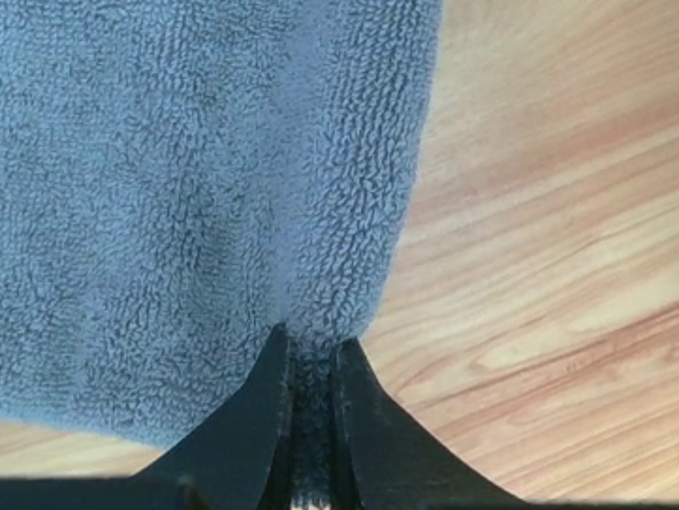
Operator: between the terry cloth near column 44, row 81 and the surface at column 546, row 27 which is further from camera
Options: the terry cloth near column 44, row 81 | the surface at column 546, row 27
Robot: the surface at column 546, row 27
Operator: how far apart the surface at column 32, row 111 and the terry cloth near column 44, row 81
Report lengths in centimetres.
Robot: 0.7 cm
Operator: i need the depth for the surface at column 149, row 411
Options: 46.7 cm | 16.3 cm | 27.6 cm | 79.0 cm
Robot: 16.3 cm
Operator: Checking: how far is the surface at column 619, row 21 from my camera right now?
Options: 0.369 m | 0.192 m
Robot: 0.192 m
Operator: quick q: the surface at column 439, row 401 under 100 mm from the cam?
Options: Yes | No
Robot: No
